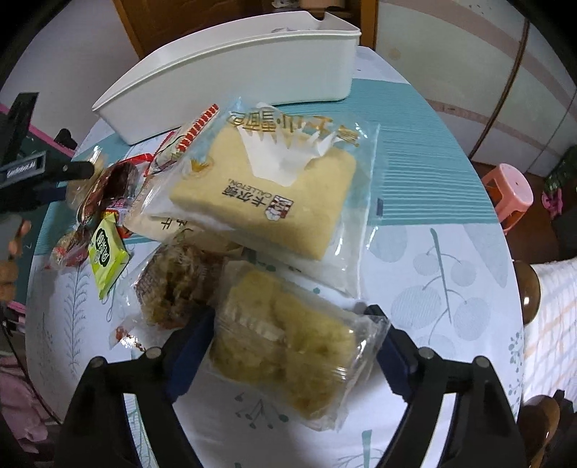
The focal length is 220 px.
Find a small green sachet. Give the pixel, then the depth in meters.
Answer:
[106, 255], 0.134 meters

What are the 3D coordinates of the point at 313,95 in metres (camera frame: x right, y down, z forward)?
(0.025, -0.157, 0.187)

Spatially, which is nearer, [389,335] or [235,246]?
[389,335]

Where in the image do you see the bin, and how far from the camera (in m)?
(234, 82), 0.165 m

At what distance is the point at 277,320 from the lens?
88mm

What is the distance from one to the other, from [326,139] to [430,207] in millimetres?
93

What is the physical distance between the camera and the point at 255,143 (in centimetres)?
13.1

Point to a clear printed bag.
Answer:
[267,194]

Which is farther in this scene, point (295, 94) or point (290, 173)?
point (295, 94)

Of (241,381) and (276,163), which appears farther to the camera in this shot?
(276,163)

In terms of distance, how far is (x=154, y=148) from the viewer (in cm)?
20.6

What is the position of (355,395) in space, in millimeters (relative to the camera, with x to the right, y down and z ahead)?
(38, 84, 101)

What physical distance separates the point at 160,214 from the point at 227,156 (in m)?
0.06

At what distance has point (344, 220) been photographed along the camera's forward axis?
0.12 metres

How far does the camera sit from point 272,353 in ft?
0.28

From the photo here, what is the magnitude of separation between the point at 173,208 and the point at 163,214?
11mm

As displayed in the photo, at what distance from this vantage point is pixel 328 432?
9.3 cm

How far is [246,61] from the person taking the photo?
143 mm

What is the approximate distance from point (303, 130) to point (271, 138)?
0.072ft

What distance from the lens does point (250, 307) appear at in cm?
9.0
